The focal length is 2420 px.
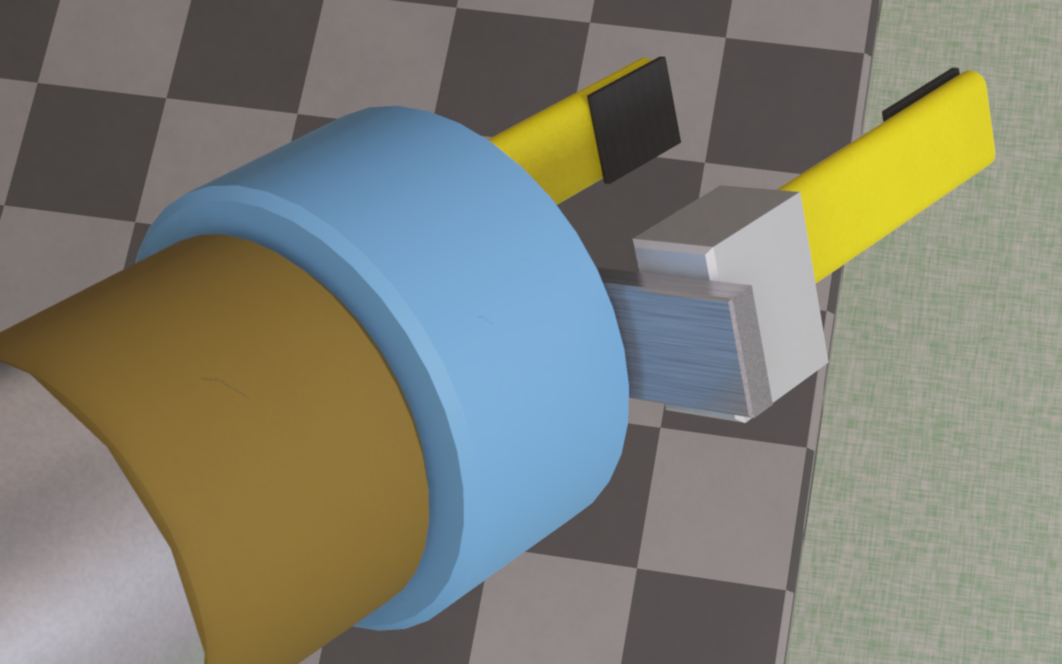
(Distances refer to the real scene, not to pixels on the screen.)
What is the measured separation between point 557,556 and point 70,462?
421mm

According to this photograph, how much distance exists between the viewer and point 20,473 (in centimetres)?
31.1

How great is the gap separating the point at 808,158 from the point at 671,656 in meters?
0.166

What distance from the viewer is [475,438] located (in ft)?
1.160

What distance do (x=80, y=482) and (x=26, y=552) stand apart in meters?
0.013

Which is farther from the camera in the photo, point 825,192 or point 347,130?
point 825,192

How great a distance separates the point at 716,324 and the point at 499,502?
4.2 centimetres

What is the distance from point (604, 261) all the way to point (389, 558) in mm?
409

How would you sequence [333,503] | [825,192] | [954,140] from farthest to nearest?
[954,140]
[825,192]
[333,503]

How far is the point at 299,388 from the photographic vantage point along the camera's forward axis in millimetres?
342

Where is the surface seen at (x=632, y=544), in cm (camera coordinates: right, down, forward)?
(3.1, 6.4, 72.6)

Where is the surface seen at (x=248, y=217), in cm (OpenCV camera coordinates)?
(-4.3, -1.7, 36.4)

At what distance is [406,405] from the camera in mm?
354

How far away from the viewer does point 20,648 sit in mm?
302

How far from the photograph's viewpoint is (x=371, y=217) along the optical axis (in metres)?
0.358

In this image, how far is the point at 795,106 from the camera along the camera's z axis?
771mm

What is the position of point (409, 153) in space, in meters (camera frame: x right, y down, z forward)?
(-0.019, -0.027, 0.372)

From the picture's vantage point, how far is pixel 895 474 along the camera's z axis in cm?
163.3

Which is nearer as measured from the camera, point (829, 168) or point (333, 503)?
point (333, 503)

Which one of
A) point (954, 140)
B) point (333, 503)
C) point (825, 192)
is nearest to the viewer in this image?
point (333, 503)

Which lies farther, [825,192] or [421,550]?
[825,192]

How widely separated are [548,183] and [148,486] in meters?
0.166

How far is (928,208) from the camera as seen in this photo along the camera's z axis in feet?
5.574
